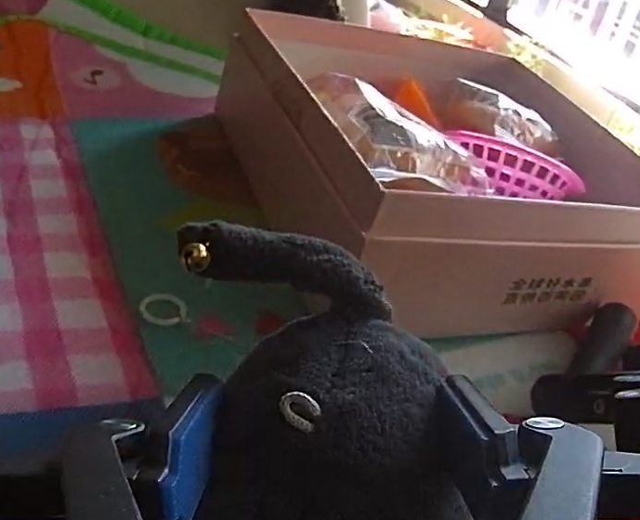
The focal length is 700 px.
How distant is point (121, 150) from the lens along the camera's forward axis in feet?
1.127

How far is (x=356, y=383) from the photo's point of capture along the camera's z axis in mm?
135

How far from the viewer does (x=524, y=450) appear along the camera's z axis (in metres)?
0.103

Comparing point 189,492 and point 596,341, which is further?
point 596,341

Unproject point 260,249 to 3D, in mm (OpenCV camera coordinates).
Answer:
(-14, -2, 163)

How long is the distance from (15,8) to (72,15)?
0.136ft

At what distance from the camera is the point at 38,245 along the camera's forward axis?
266mm

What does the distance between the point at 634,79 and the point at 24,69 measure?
2446mm

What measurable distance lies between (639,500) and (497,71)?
0.404m

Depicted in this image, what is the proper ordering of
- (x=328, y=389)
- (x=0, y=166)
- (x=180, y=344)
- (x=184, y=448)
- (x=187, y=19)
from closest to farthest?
(x=184, y=448), (x=328, y=389), (x=180, y=344), (x=0, y=166), (x=187, y=19)

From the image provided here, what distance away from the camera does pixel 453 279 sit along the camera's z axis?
0.267 metres

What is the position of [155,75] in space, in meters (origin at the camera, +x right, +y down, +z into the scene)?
(-0.106, -0.118, 0.429)

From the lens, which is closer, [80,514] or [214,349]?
[80,514]

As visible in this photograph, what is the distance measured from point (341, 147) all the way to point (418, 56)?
199 mm

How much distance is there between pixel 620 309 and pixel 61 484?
0.918 ft

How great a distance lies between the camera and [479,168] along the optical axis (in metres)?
0.319

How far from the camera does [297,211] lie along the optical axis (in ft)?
0.954

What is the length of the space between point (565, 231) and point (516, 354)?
0.191 ft

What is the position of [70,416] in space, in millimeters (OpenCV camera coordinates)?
(-78, 50, 205)

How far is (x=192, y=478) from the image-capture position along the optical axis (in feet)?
0.364

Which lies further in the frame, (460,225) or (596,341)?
(596,341)

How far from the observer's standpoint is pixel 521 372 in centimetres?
28.4

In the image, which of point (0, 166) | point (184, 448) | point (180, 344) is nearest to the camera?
point (184, 448)
